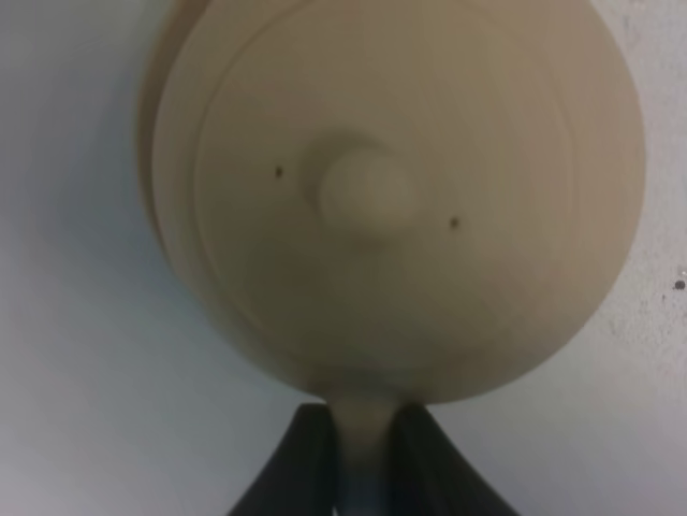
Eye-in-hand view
How far into the scene is the spot at (74,56), counting from the camera? It's about 0.162 m away.
I'd like the distance from the camera to the spot at (639,344). I'd say 0.170 m.
Camera-to-spot at (471,413) range? Maybe 0.178 m.
What's the spatial distance between the spot at (145,323) and the spot at (639,344)? My estimate is 0.131 m.
How far away from the viewer does the spot at (656,288) sit? 0.166 m or so.
depth from camera for the spot at (145,323) That's 0.180 m.
What's the straight distance from the spot at (74,56) over to the spot at (656,288)? That's roughly 0.156 m.
If you stretched a string from the spot at (114,459) straight to the spot at (471,413), how long would it be? I get 0.103 m.
